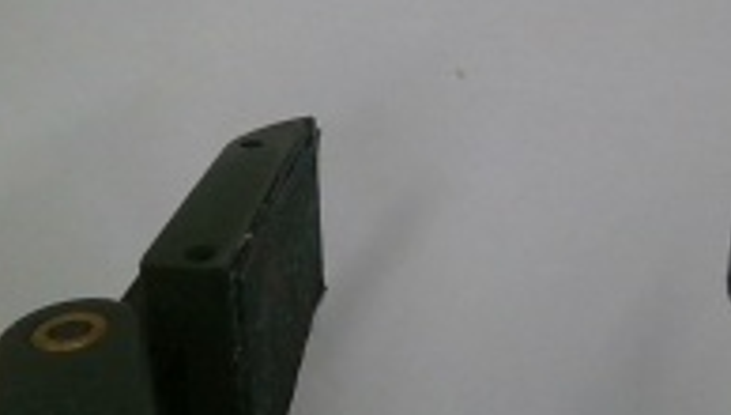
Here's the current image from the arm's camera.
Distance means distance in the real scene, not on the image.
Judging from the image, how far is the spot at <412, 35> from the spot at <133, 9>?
Approx. 2.2 in
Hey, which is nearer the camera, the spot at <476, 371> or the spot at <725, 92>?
The spot at <476, 371>
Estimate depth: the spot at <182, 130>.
Approx. 6.2 in
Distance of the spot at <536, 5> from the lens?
Approx. 7.4 in
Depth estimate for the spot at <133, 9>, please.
Approx. 6.5 in
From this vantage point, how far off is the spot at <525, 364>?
Approx. 6.2 in
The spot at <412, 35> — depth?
Approx. 7.0 in
